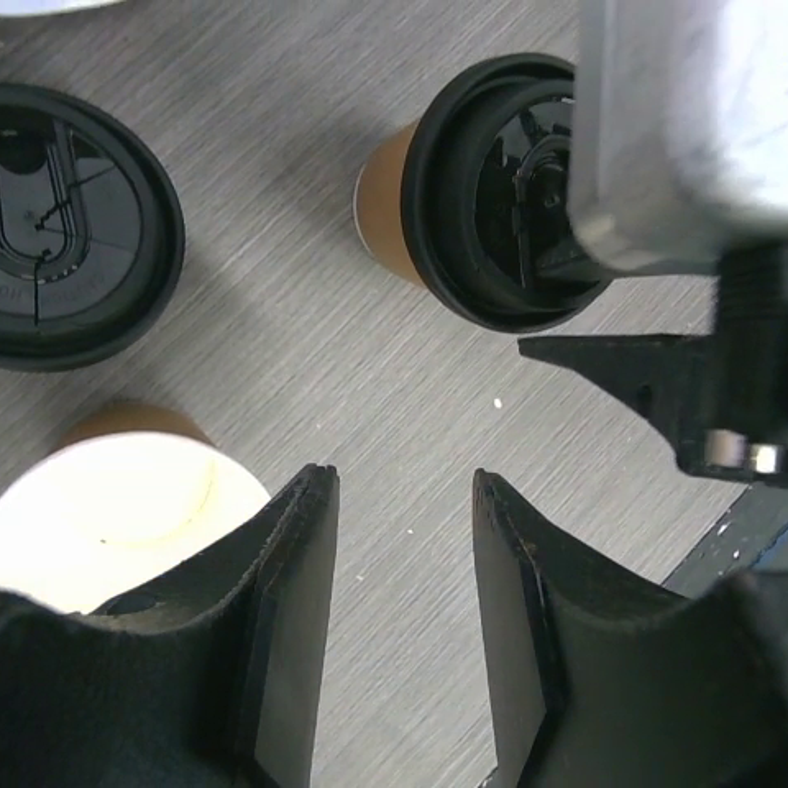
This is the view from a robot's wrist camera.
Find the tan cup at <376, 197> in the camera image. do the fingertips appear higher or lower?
lower
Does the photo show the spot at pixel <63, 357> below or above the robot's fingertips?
above
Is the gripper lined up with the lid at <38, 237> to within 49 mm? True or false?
false
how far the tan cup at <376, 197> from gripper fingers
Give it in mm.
135 mm
